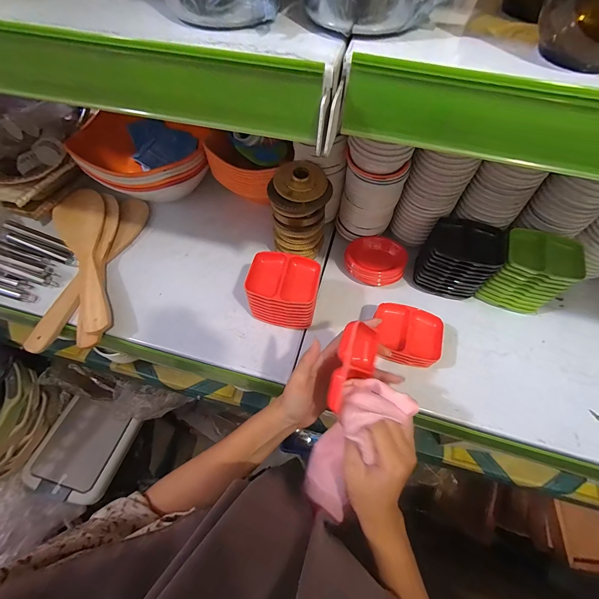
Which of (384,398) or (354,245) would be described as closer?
(384,398)

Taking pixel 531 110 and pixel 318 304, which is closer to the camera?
pixel 531 110

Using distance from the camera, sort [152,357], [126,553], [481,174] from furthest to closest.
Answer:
[152,357] > [481,174] > [126,553]

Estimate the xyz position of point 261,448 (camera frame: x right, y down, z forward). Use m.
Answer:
(-0.044, 0.174, 0.353)

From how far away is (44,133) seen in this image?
1.678 ft

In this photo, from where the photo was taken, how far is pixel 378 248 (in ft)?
1.638

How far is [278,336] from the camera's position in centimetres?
48.0

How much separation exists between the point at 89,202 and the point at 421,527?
136.7cm

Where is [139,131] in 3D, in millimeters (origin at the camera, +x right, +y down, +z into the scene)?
(-321, -338, 608)

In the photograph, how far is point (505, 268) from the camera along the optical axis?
439 millimetres

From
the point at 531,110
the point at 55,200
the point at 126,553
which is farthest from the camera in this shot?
the point at 55,200

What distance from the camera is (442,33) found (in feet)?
0.665

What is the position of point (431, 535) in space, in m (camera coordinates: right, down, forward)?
(0.451, 0.804, 1.030)

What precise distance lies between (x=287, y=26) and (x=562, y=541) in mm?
879

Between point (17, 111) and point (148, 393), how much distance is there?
0.566 m

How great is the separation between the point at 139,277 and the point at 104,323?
0.107 m

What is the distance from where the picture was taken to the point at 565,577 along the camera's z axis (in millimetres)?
754

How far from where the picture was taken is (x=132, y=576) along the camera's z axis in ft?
0.652

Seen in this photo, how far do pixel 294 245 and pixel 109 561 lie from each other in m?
0.407

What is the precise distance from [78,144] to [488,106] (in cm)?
65.3

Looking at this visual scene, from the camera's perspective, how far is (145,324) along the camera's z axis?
48.5cm

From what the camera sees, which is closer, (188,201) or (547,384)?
(547,384)

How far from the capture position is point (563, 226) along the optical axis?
1.481 ft
